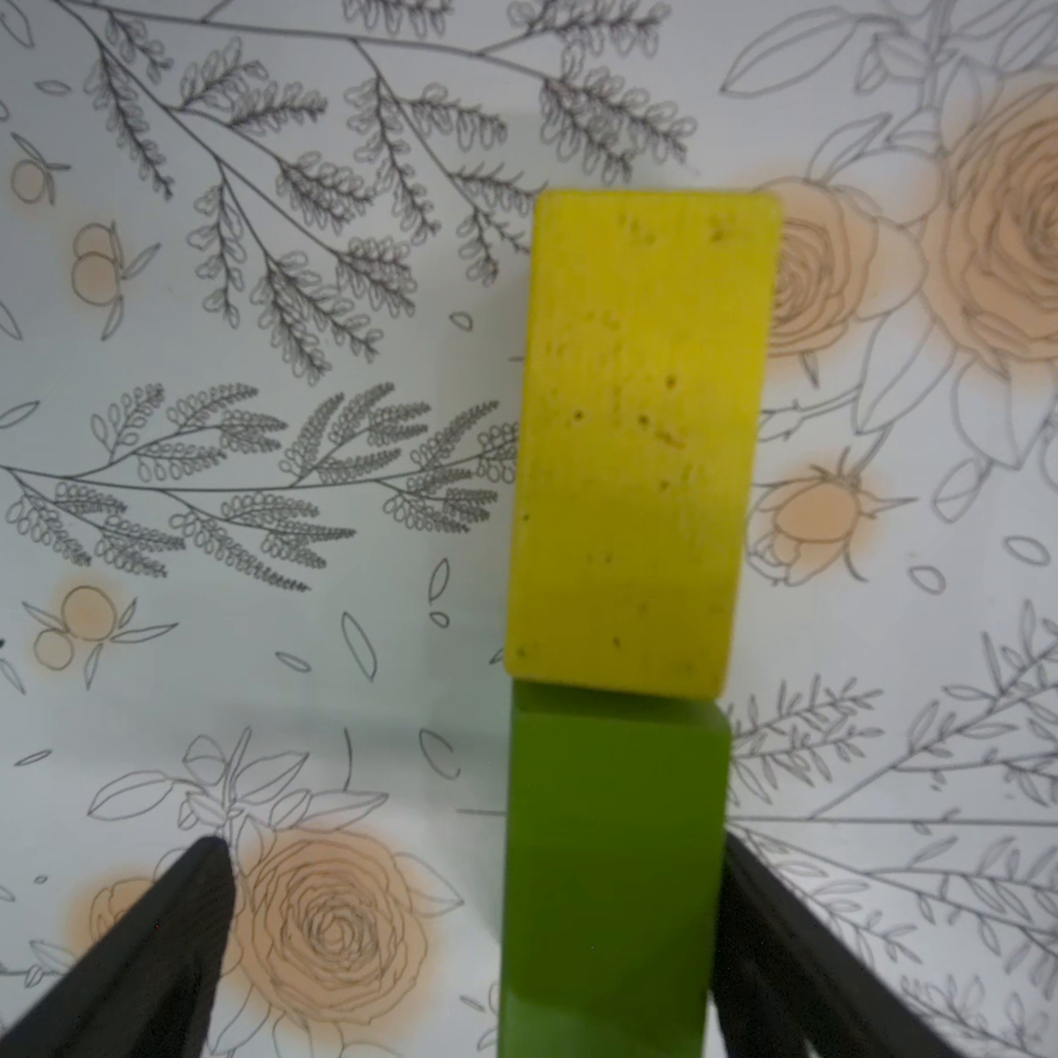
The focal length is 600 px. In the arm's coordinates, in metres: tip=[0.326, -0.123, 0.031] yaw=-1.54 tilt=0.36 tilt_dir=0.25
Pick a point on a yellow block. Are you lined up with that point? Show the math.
Yellow block: at (639, 439)
Going straight down, the gripper lands at: (463, 791)
Offset right in the image ≈ 0.024 m
Offset up in the image ≈ 0.062 m
Image right, in the arm's axes = (cos(yaw), sin(yaw)) = (cos(-1.54), sin(-1.54)) = (0.031, -1.000)
Image up, in the arm's axes = (-sin(yaw), cos(yaw)) = (1.000, 0.031)
Move = offset right × image right + offset up × image up = 0.024 × (0.031, -1.000) + 0.062 × (1.000, 0.031) = (0.063, -0.022) m
New position = tip + move = (0.326, -0.123) + (0.063, -0.022) = (0.389, -0.145) m
Distance to move = √(0.063² + (-0.022)²) = 0.067 m
Lined up (within 0.02 m)? 0.067 ≥ 0.02, so no
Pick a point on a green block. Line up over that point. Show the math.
Green block: at (612, 869)
Going straight down, the gripper lands at: (463, 791)
Offset right in the image ≈ 0.022 m
Offset up in the image ≈ 0.008 m (measured in the arm's xy plane; from this camera angle, the point appears below the landing spot)
Image right, in the arm's axes = (cos(yaw), sin(yaw)) = (cos(-1.54), sin(-1.54)) = (0.031, -1.000)
Image up, in the arm's axes = (-sin(yaw), cos(yaw)) = (1.000, 0.031)
Move = offset right × image right + offset up × image up = 0.022 × (0.031, -1.000) + 0.008 × (1.000, 0.031) = (0.009, -0.022) m
New position = tip + move = (0.326, -0.123) + (0.009, -0.022) = (0.335, -0.145) m
Distance to move = √(0.009² + (-0.022)²) = 0.024 m
Already lined up (within 0.02 m)? 0.024 ≥ 0.02, so no
